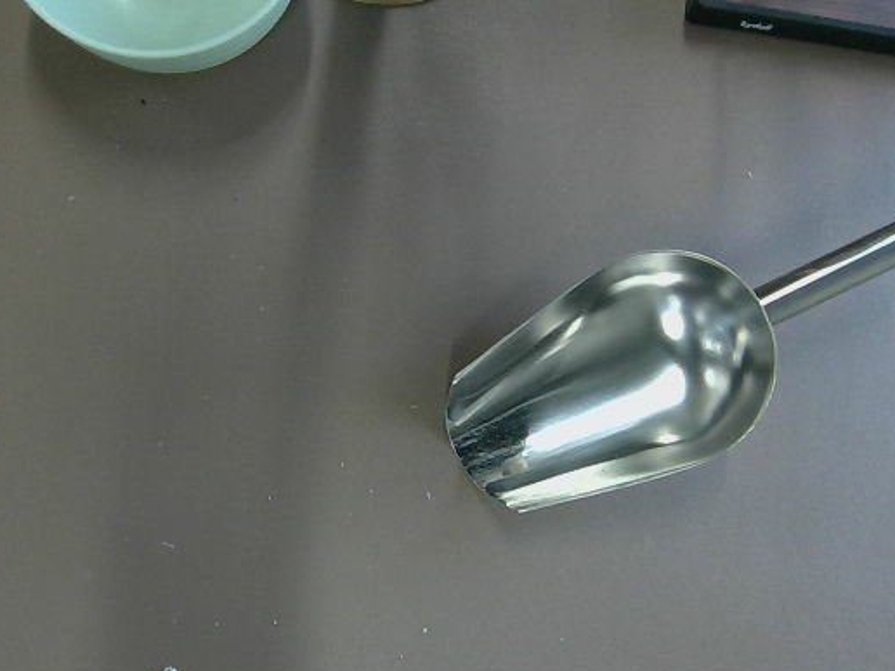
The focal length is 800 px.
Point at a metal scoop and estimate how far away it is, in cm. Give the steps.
Location: (623, 380)
Edges: (667, 251), (754, 423)
Size in the image = √((754 - 667)² + (423 - 251)²) = 193 px
Physical size ≈ 8.6 cm
Depth = focal length · physical size / size in the image = 800 · 8.6 / 193 = 35.6 cm
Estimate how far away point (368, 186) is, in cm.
38.9
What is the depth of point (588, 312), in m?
0.364
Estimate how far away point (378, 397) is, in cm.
38.2
